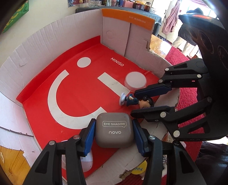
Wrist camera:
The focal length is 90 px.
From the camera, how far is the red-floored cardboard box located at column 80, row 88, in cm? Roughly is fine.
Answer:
Around 15 centimetres.
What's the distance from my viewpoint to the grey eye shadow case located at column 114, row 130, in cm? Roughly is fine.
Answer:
Around 10 centimetres.
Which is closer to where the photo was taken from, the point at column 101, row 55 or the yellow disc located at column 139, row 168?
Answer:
The yellow disc located at column 139, row 168.
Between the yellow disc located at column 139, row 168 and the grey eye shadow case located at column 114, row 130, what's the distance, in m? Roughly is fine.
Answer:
Around 0.07 metres.
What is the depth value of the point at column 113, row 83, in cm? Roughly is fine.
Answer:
Around 16 centimetres.
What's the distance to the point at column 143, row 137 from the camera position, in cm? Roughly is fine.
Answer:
Around 8 centimetres.
